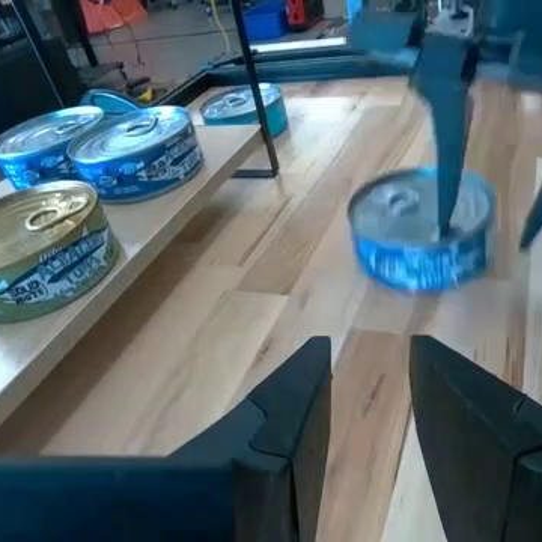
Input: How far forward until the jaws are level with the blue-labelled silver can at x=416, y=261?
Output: That'd be 15.2 cm.
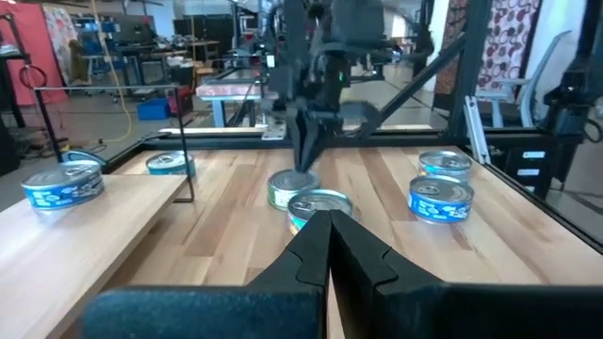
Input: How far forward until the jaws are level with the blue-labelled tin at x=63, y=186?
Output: That'd be 24.7 cm.
